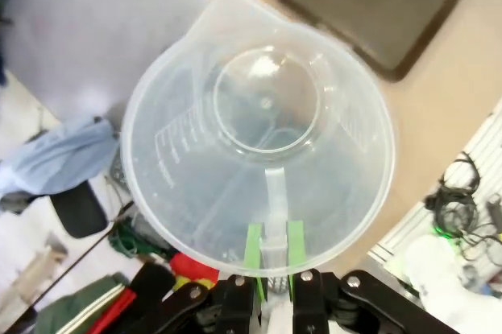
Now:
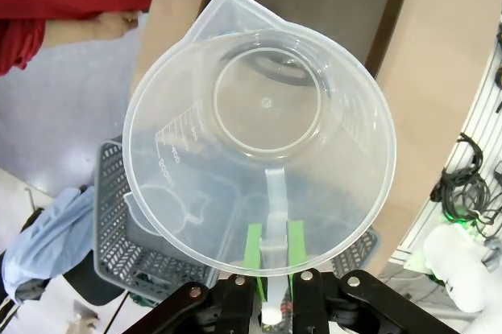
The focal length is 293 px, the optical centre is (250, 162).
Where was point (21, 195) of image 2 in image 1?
[31, 113]
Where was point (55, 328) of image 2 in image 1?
[20, 254]
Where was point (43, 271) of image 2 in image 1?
[34, 185]
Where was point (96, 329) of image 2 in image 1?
[61, 265]
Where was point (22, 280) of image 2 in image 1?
[12, 189]
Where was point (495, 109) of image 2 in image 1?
[501, 144]
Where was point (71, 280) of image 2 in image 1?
[56, 205]
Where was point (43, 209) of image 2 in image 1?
[48, 131]
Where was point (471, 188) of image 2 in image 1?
[463, 209]
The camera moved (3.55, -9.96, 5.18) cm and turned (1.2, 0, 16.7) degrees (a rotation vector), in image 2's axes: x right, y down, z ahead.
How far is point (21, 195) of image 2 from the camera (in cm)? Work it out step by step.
Same point in image 1: (31, 113)
Lens distortion: too large to triangulate
Estimated depth: about 184.1 cm
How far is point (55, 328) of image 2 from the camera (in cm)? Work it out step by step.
Same point in image 1: (20, 254)
Lens distortion: too large to triangulate
Estimated depth: about 257.3 cm
